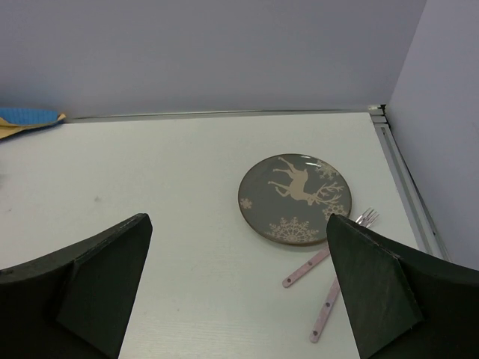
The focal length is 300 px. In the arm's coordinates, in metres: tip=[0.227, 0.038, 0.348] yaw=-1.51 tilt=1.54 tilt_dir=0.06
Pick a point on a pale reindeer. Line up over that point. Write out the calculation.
Pale reindeer: at (295, 190)
Spot straight below the gripper: (259, 347)
Offset right in the picture: about 0.083 m
Offset up in the picture: about 0.272 m
Picture right, in the arm's axes = (cos(yaw), sin(yaw)) = (cos(-1.51), sin(-1.51)) = (0.061, -0.998)
Picture up, in the arm's axes = (-sin(yaw), cos(yaw)) = (0.998, 0.061)
Move = offset right * picture right + offset up * picture up = 0.083 * (0.061, -0.998) + 0.272 * (0.998, 0.061) = (0.277, -0.066) m
New position = tip + move = (0.227, 0.038) + (0.277, -0.066) = (0.504, -0.028) m
Length of the move = sqrt(0.277^2 + (-0.066)^2) = 0.285 m
Lined up before moving (within 0.02 m)? 0.285 >= 0.02, so no
